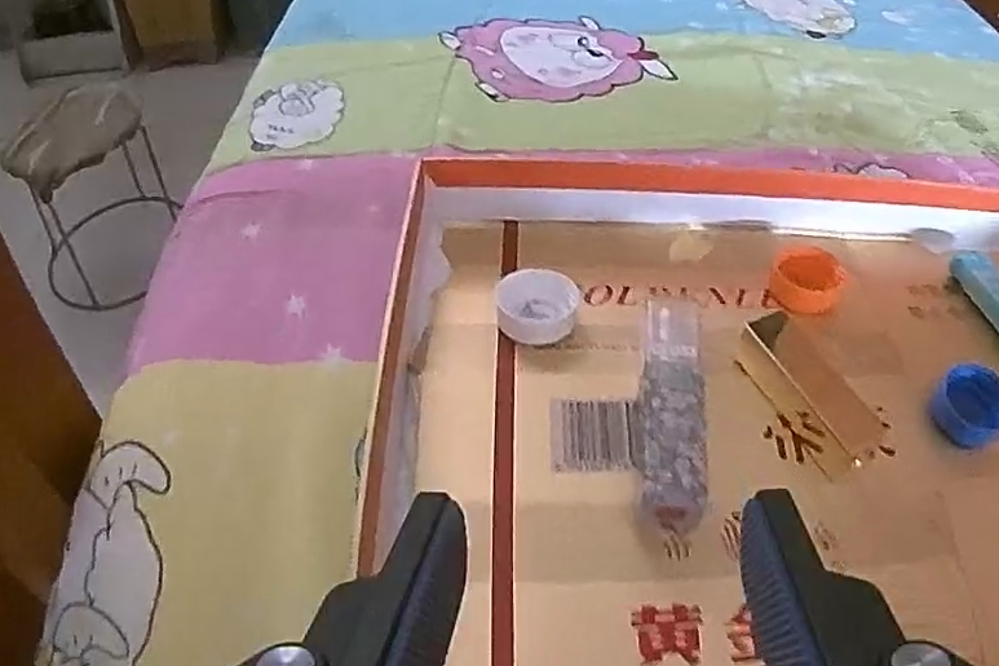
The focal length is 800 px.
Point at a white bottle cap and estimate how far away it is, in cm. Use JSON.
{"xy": [534, 304], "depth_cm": 28.4}
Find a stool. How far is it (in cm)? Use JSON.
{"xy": [82, 123], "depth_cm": 98.9}
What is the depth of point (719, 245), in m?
0.333
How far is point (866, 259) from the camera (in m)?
0.336
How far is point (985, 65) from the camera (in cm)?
51.5
